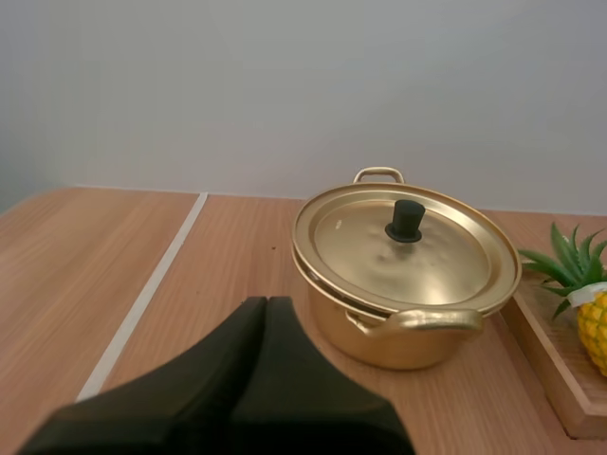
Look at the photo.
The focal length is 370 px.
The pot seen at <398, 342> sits 23.5 cm from the camera.
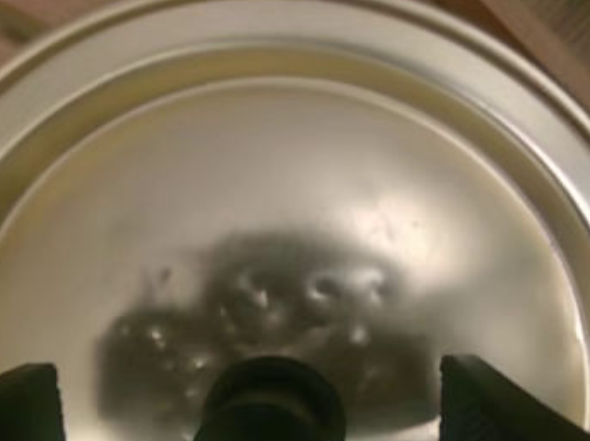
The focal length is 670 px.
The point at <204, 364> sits 13.3 cm from the camera.
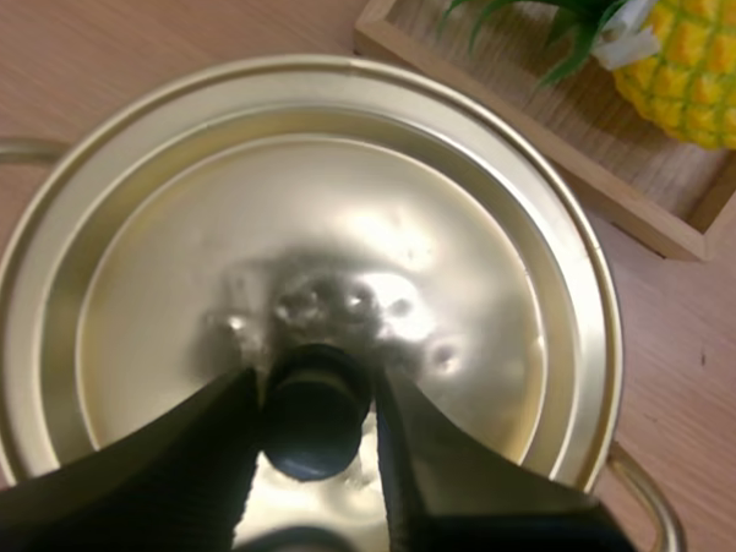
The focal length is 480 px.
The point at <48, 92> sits 19.4 cm from the camera.
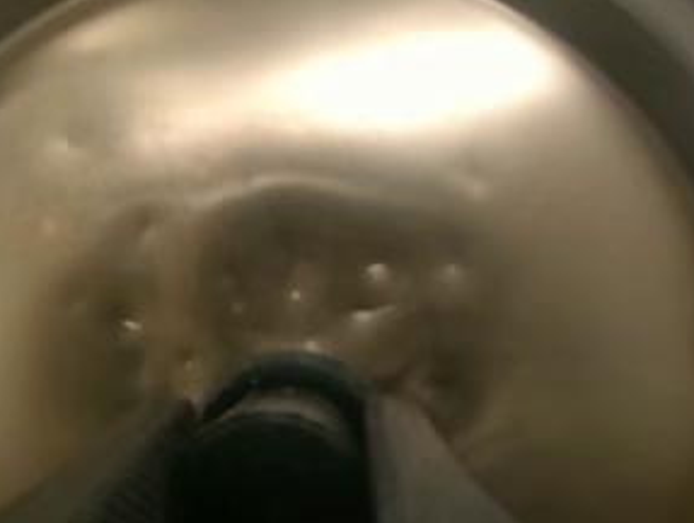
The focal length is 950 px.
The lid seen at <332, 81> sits 14.2 cm from the camera.
